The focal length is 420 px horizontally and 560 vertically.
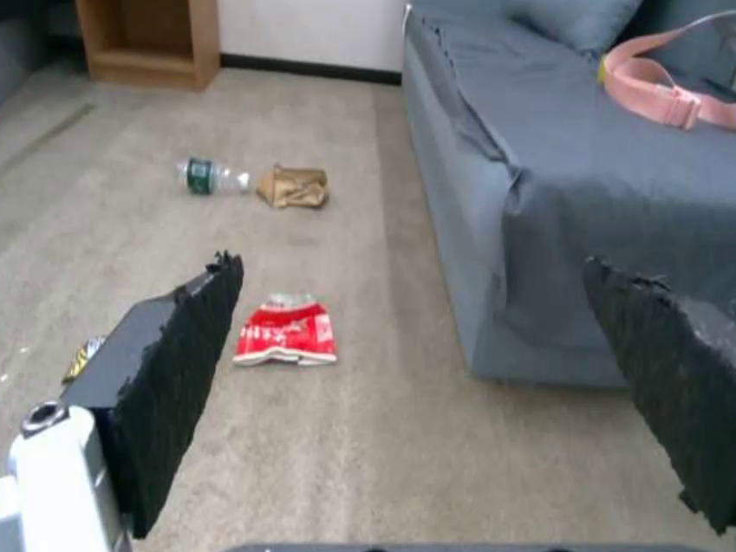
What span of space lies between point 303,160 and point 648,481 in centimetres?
104.1

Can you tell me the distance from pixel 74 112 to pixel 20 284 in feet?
2.550

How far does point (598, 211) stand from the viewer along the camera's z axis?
0.536 metres

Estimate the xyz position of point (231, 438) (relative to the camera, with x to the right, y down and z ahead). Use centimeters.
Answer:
(-19.6, 17.7, 61.8)

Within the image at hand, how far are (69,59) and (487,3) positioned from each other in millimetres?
1709

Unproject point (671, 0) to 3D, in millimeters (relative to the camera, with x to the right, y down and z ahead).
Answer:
(802, -547, 1082)

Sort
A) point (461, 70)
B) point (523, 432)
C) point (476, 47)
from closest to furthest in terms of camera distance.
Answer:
1. point (523, 432)
2. point (461, 70)
3. point (476, 47)

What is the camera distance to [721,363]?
0.078 m

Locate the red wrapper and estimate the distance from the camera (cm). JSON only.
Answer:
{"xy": [287, 334], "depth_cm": 74.1}

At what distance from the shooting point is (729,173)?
1.990ft

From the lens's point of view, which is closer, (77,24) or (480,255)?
(480,255)

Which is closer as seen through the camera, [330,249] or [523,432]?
[523,432]

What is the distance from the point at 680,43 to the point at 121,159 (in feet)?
4.934

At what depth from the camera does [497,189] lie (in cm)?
56.0

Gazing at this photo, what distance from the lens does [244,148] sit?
131.8 centimetres

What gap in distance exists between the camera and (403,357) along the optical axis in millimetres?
762

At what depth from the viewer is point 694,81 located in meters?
0.994

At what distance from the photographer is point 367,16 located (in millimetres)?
1845
